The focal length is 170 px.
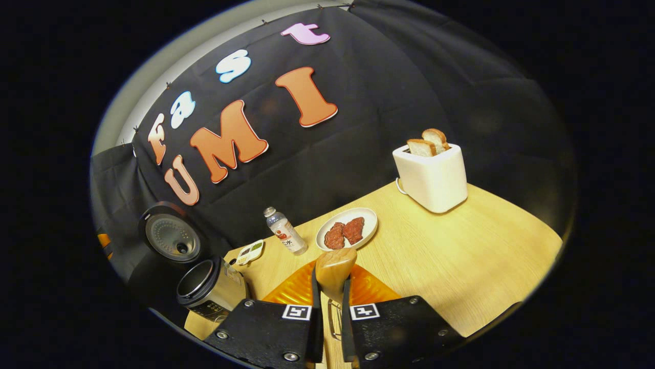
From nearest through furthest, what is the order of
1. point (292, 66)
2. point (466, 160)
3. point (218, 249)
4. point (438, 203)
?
1. point (438, 203)
2. point (292, 66)
3. point (466, 160)
4. point (218, 249)

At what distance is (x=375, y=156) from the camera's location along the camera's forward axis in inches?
25.51

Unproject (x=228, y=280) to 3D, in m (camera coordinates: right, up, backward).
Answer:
(-0.257, -0.268, -0.291)

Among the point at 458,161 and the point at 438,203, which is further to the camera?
the point at 438,203

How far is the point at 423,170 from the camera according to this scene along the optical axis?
12.44 inches

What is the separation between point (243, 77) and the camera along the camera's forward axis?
490 mm

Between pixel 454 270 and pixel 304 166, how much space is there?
2.051 ft

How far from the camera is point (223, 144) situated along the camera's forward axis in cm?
59.4

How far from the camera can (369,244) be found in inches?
15.16

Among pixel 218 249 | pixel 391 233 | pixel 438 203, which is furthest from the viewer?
pixel 218 249

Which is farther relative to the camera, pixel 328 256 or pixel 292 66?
pixel 292 66

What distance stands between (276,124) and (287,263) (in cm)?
58.1

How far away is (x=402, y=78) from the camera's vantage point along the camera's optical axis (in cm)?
51.7

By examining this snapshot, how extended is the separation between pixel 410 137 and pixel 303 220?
649 mm

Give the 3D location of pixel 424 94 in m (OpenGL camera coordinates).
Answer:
(0.437, 0.487, -0.538)

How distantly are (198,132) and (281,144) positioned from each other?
46.3 cm

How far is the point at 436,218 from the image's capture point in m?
0.332

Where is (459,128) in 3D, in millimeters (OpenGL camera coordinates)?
(575, 295, -509)

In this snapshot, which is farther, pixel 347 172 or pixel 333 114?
pixel 347 172

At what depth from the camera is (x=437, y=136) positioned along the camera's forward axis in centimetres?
30.1

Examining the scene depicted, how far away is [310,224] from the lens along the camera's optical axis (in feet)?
2.171

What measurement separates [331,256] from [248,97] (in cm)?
73.5

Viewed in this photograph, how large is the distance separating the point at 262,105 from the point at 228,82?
0.258 meters
